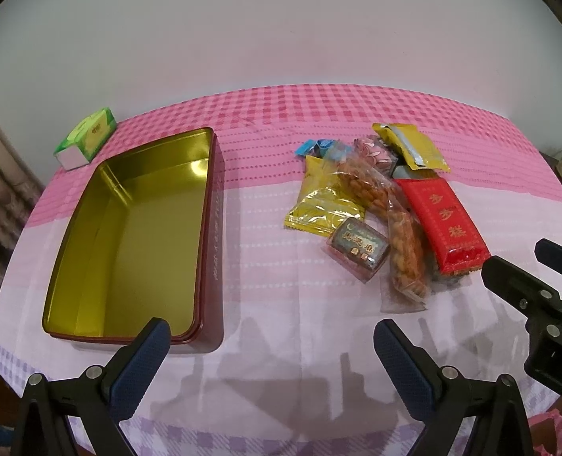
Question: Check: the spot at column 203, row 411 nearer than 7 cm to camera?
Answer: no

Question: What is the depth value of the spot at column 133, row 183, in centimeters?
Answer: 29.4 cm

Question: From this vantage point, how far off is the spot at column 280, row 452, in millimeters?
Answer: 116 mm

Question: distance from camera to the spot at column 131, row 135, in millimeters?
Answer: 399 mm

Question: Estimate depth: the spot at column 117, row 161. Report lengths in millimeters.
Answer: 271 mm

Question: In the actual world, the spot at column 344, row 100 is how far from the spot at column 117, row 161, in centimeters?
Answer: 37.7 cm

